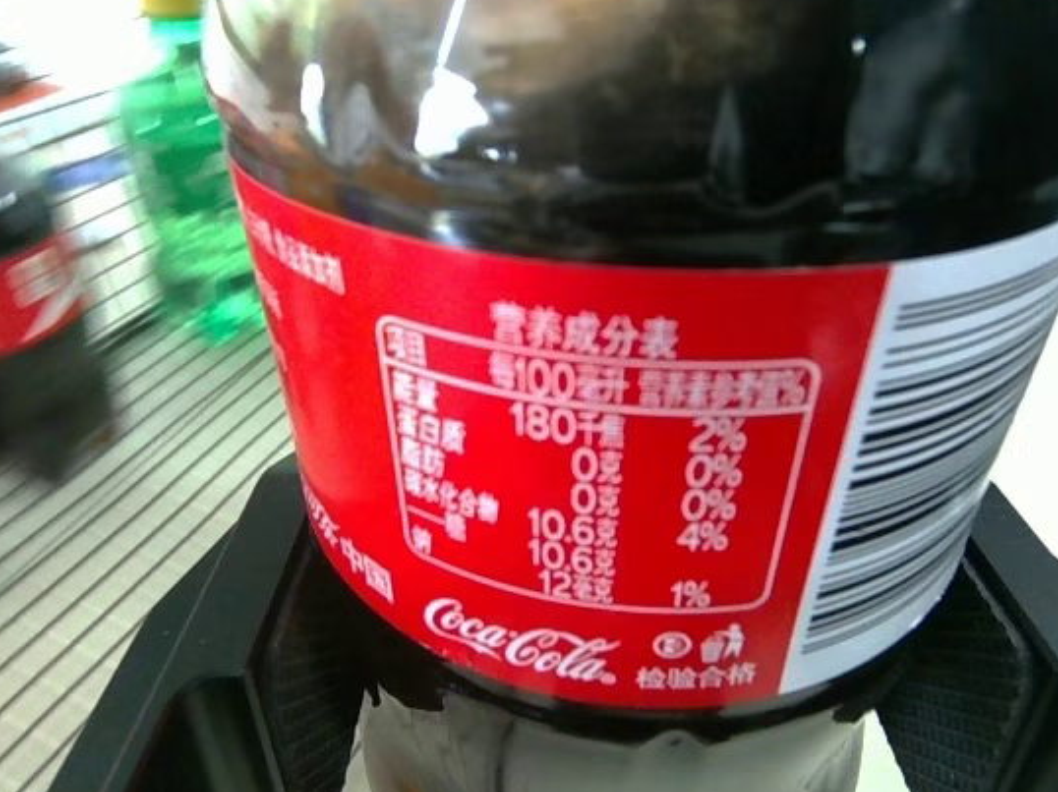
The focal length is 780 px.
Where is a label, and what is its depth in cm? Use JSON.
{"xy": [618, 486], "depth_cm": 5.1}
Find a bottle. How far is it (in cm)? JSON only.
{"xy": [636, 358], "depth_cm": 4.7}
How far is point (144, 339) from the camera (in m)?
0.380
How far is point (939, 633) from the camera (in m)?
0.069
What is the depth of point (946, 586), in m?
0.064
